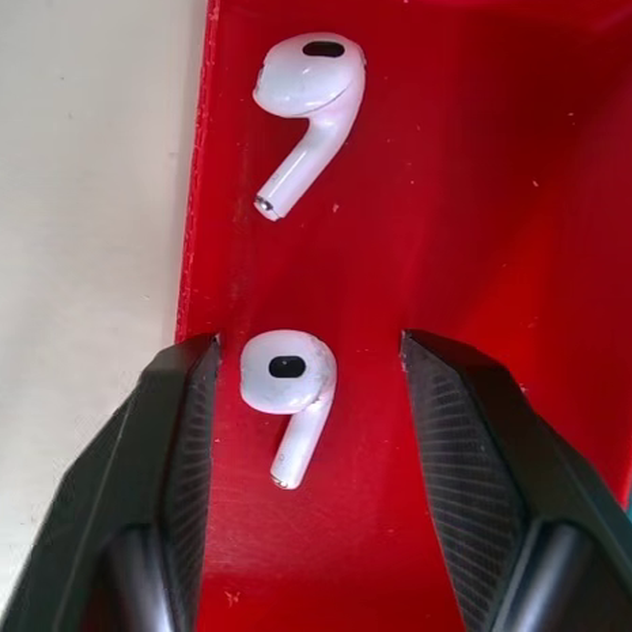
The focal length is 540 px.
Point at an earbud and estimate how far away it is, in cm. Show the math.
Position in the image: (311, 75)
Opposite edges: (270, 219), (326, 33)
Size in pixels = sqrt((326 - 270)^2 + (219 - 33)^2) = 194 px
Physical size: about 3.6 cm
Distance from the camera = focal length * physical size / size in pixels = 540 * 3.6 / 194 = 10.0 cm
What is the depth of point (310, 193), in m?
0.108
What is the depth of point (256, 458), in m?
0.116
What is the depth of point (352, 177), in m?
0.108
